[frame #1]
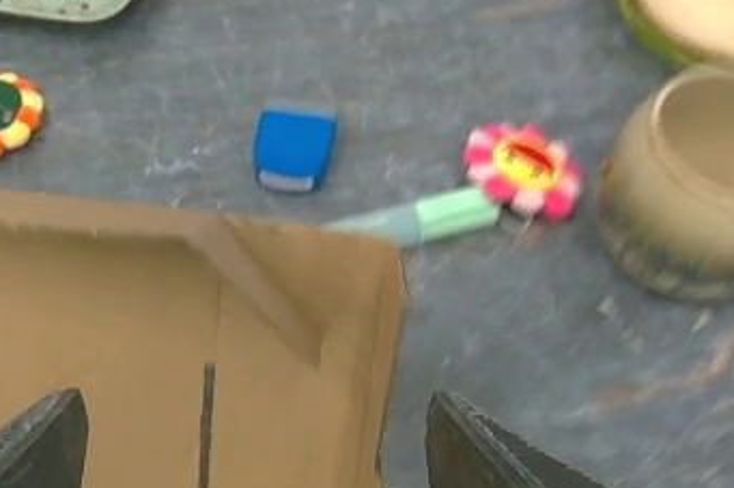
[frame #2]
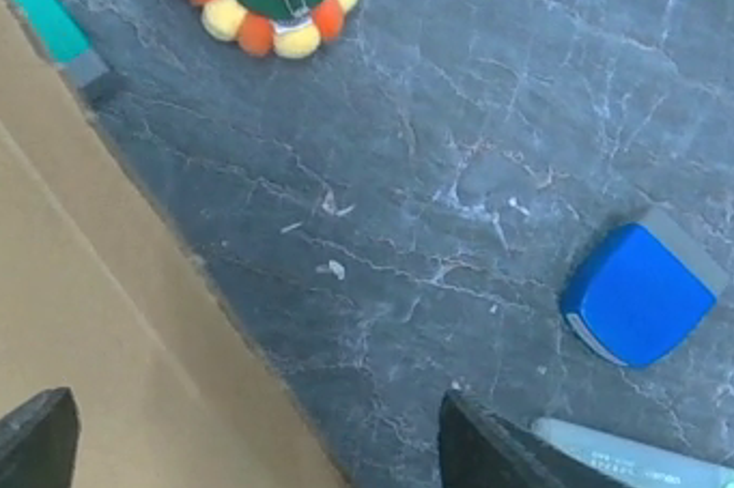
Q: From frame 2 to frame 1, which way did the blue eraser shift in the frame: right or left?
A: left
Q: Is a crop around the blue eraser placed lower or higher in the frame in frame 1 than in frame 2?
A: higher
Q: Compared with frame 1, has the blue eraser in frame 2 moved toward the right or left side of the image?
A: right
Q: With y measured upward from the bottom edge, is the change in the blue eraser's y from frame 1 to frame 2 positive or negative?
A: negative
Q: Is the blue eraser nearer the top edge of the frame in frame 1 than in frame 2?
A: yes
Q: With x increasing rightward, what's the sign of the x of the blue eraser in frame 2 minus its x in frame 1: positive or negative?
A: positive
